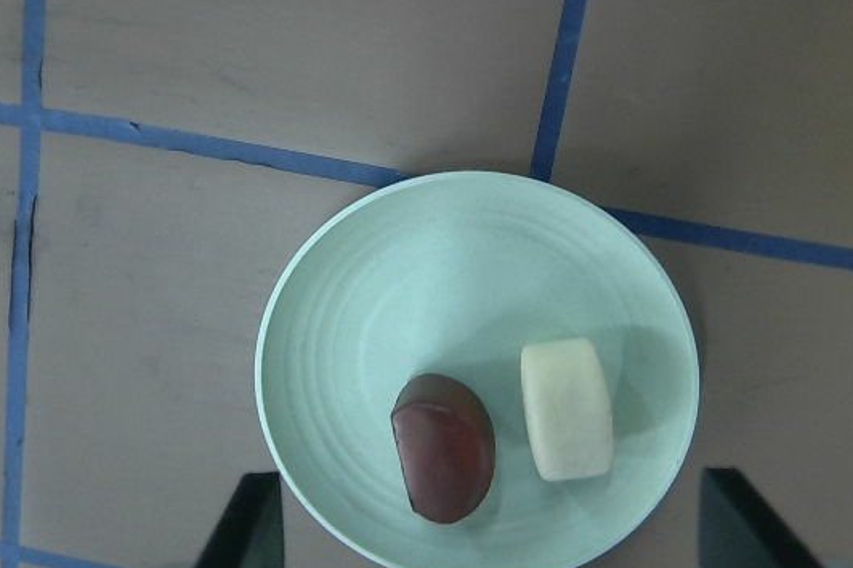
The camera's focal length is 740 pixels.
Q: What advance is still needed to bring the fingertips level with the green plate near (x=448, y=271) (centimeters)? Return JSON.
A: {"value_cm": 19.1}
